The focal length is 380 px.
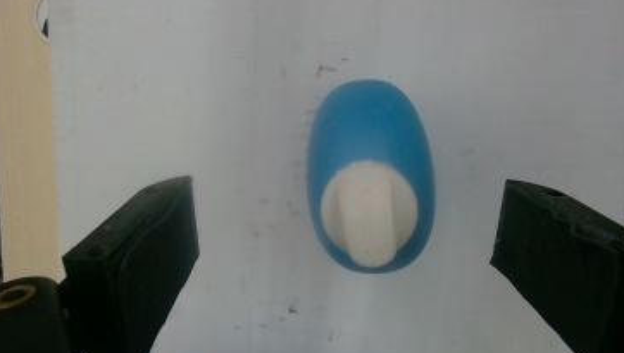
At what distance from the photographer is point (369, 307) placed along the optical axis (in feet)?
1.08

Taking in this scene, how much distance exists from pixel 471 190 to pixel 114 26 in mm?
343

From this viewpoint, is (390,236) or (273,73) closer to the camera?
(390,236)

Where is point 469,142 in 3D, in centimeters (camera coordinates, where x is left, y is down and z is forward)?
(-12.5, -2.7, 29.7)

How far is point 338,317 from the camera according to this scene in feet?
1.10

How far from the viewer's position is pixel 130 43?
1.094 feet

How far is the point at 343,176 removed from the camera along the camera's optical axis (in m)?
0.13

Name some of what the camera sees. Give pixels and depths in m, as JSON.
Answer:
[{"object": "white cap", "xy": [368, 214], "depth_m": 0.121}]

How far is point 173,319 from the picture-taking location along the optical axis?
364 millimetres

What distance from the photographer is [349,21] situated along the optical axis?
30.0cm

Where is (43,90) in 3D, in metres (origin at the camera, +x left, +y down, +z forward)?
(0.274, -0.088, 0.374)

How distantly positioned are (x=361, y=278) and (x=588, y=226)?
0.27 meters

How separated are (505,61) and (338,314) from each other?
0.819 feet

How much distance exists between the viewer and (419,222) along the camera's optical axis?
0.432 feet

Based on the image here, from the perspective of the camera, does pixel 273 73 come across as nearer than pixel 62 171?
Yes

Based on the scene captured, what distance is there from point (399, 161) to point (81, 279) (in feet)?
0.34

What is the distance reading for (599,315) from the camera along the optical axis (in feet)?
0.22

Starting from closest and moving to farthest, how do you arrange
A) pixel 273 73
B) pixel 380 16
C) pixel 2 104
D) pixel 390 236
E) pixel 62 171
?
pixel 390 236, pixel 380 16, pixel 273 73, pixel 62 171, pixel 2 104
